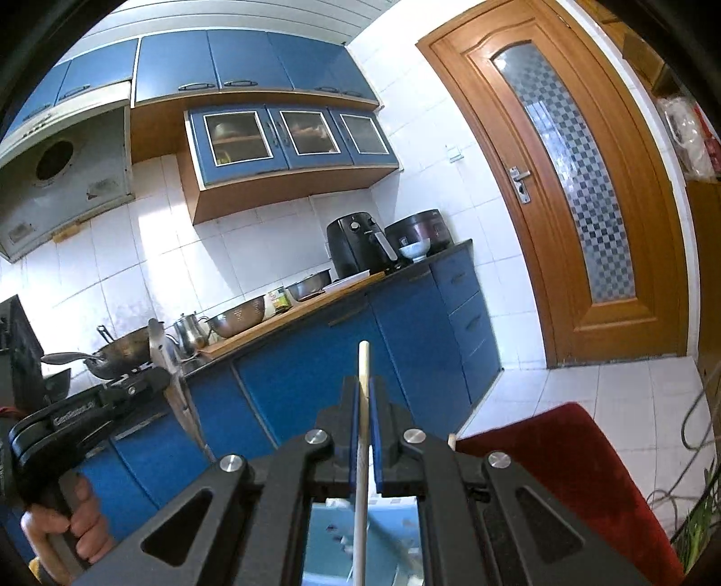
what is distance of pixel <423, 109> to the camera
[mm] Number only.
1184
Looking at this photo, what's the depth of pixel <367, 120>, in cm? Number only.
132.8
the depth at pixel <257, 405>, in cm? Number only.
62.8
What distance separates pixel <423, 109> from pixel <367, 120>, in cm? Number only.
33.6
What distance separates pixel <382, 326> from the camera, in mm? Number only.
920
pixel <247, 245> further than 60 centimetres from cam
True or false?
true
